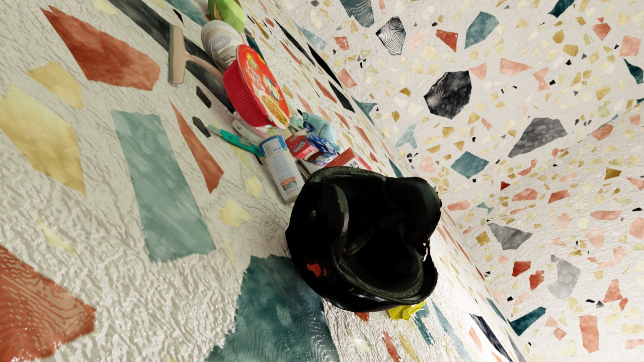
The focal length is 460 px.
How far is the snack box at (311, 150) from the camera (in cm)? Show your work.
Opposite edges: (288, 137), (332, 160)
True size across the view ≈ 13.2 cm
Apparent size = sqrt((332 - 288)^2 + (160 - 137)^2) = 50 px
Distance = focal length * true size / apparent size = 460 * 13.2 / 50 = 121.4 cm
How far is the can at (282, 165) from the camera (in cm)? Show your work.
Opposite edges: (263, 140), (294, 201)
True size across the view ≈ 13.8 cm
Apparent size = sqrt((294 - 263)^2 + (201 - 140)^2) = 68 px
Distance = focal length * true size / apparent size = 460 * 13.8 / 68 = 93.4 cm
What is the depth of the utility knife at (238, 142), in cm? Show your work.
Opposite edges: (207, 127), (262, 153)
True size across the view ≈ 11.7 cm
Apparent size = sqrt((262 - 207)^2 + (153 - 127)^2) = 61 px
Distance = focal length * true size / apparent size = 460 * 11.7 / 61 = 88.2 cm
